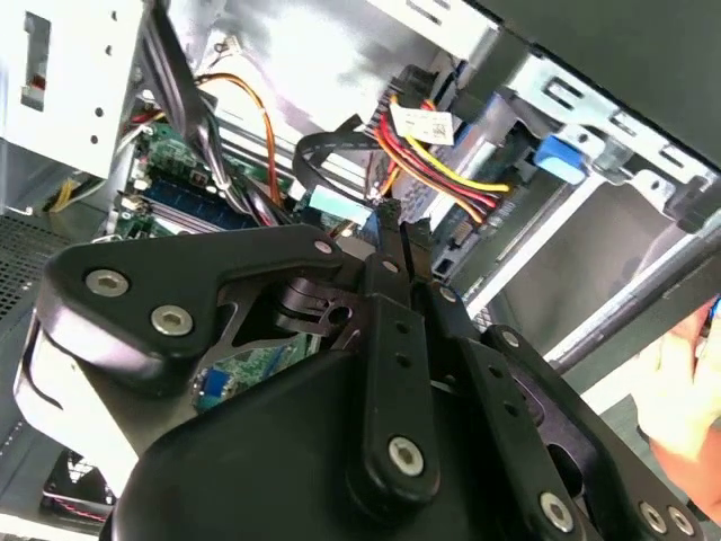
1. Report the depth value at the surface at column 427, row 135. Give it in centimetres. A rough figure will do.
It's about 17 cm away.
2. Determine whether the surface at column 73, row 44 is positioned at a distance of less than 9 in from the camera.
yes
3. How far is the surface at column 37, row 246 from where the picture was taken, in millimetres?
Maybe 288 mm.
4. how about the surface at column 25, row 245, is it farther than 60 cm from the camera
no
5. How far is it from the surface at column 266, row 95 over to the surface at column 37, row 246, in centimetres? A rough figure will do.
It's about 18 cm.
